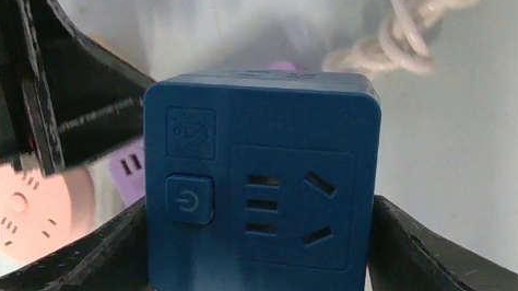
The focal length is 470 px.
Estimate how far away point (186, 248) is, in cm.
12.2
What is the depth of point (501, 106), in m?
0.295
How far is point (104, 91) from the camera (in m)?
0.230
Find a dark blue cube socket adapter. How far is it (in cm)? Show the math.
Location: (261, 137)
Edge pixels: (145, 187), (372, 196)
Span in pixels = sqrt((372 - 145)^2 + (196 - 187)^2) = 227 px
Real span: about 5.6 cm
Distance from the camera = focal length * real span / span in pixels = 470 * 5.6 / 227 = 11.6 cm
